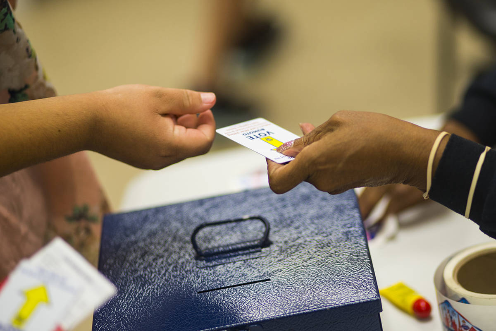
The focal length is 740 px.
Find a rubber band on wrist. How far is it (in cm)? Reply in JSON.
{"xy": [475, 181], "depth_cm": 68.9}
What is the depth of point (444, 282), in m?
0.730
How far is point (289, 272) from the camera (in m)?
0.752
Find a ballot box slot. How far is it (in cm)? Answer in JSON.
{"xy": [233, 286], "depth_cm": 75.0}
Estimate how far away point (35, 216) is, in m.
0.938
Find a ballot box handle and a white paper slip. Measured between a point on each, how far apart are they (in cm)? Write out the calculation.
Ballot box handle: at (231, 248), depth ≈ 79.3 cm
White paper slip: at (260, 138), depth ≈ 79.4 cm
Offset in the image plane ≈ 12.2 cm
Depth offset = 79.4 - 79.3 = 0.1 cm
Distance = √(offset in the image plane² + depth offset²) = √(12.2² + 0.1²) = 12.2 cm
